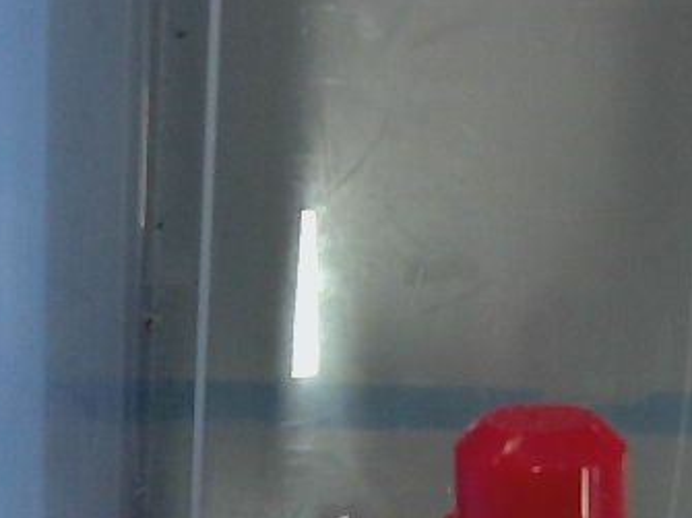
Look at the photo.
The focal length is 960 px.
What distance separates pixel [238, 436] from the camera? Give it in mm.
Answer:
approximately 211 mm
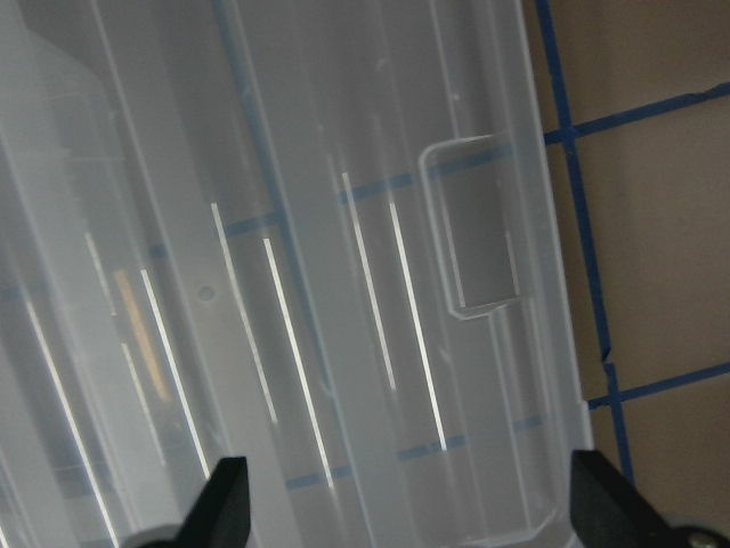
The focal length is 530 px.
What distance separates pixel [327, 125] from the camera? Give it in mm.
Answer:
approximately 423 mm
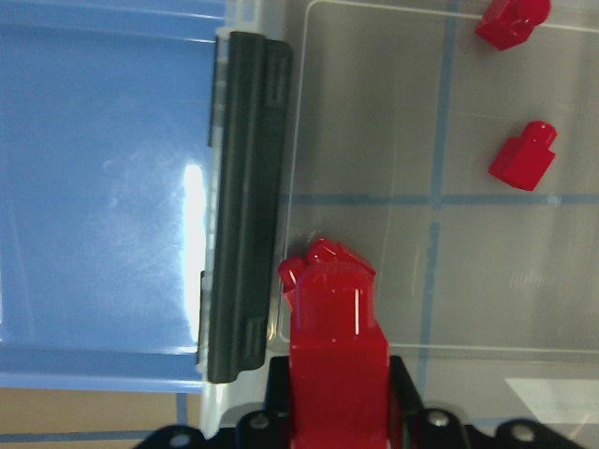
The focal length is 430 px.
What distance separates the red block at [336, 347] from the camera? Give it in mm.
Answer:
approximately 135 mm
